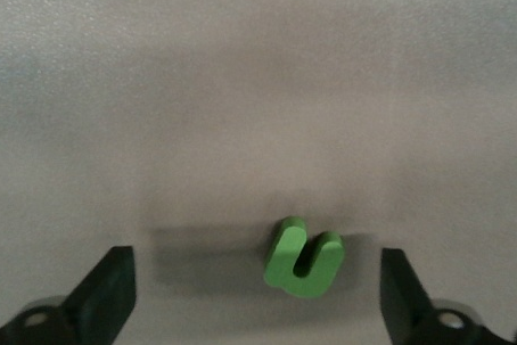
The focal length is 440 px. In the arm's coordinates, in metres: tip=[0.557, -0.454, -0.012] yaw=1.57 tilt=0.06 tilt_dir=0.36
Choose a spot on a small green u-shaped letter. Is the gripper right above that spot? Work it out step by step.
Small green u-shaped letter: at (305, 257)
Spot straight below the gripper: (257, 275)
Error right in the picture ~ 0.017 m
Error up in the picture ~ 0.010 m
Picture right, in the arm's axes = (cos(yaw), sin(yaw)) = (cos(1.57), sin(1.57)) = (0.001, 1.000)
Picture up, in the arm's axes = (-sin(yaw), cos(yaw)) = (-1.000, 0.001)
Move = error right * picture right + error up * picture up = 0.017 * (0.001, 1.000) + 0.010 * (-1.000, 0.001) = (-0.010, 0.017) m
Goal = tip + move = (0.557, -0.454) + (-0.010, 0.017) = (0.547, -0.437) m
Length of the move = sqrt((-0.010)**2 + 0.017**2) = 0.01972 m
Lined up (within 0.02 m)? 0.01972 < 0.02, so yes
